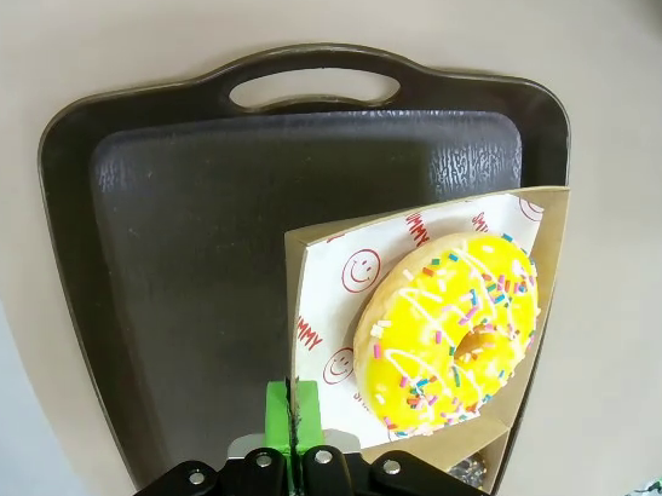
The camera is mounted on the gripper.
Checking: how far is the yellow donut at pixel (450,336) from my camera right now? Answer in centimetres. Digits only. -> 15
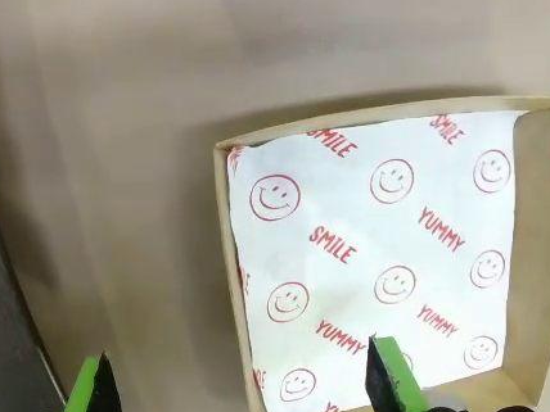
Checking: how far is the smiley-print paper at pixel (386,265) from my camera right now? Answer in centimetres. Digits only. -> 19
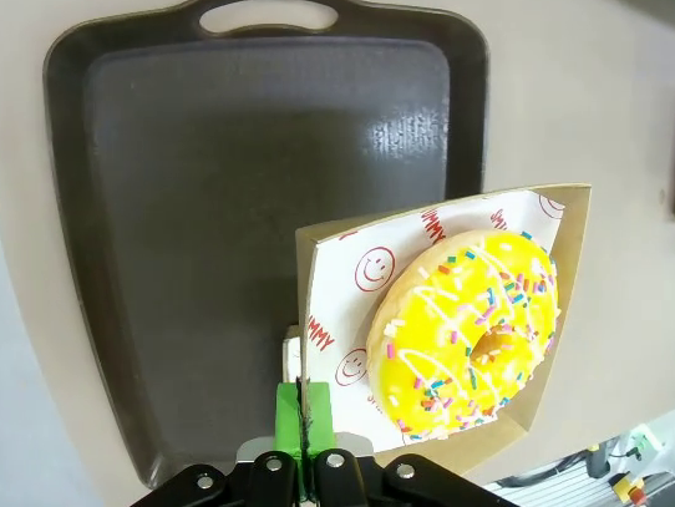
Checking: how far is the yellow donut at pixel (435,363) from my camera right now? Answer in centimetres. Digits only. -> 15
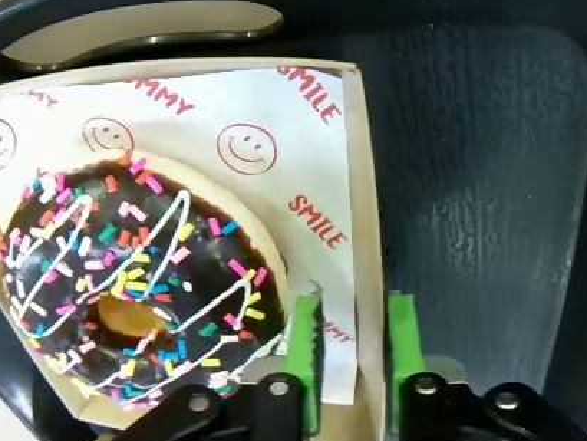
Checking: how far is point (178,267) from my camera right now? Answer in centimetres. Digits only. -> 14
